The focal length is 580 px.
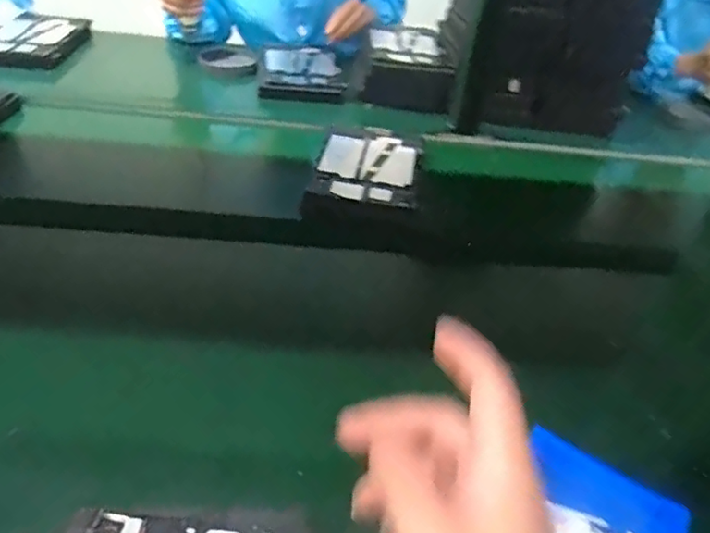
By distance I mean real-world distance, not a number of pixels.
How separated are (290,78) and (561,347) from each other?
691 millimetres

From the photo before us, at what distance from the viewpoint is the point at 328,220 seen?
729mm

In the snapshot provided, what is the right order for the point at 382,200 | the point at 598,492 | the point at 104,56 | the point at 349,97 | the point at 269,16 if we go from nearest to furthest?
the point at 598,492 < the point at 382,200 < the point at 349,97 < the point at 104,56 < the point at 269,16

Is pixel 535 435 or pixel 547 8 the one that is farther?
pixel 547 8

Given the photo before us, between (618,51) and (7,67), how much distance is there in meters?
1.081

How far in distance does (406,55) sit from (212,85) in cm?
37.7

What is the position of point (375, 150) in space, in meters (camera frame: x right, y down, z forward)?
(0.031, -0.174, 0.866)

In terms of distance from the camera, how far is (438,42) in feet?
3.783

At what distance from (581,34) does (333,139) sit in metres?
0.467

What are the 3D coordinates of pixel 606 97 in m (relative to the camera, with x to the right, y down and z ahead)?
(0.455, -0.305, 1.042)

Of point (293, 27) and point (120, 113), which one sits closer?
point (120, 113)

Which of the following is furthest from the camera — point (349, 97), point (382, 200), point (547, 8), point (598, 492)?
point (349, 97)

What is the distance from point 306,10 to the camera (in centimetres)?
126.8

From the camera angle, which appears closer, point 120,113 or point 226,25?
point 120,113

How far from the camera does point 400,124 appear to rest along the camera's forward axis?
3.460 feet

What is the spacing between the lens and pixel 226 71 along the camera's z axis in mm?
1109

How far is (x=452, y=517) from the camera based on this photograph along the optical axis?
207 mm

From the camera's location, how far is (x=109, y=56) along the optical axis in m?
1.154

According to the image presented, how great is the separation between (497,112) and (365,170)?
36.5 centimetres

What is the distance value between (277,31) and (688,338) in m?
1.000

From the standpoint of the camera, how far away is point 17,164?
0.780m

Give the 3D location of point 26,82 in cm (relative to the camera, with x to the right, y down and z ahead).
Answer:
(-60.4, -33.7, 105.9)

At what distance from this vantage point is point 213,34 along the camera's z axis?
1.232m
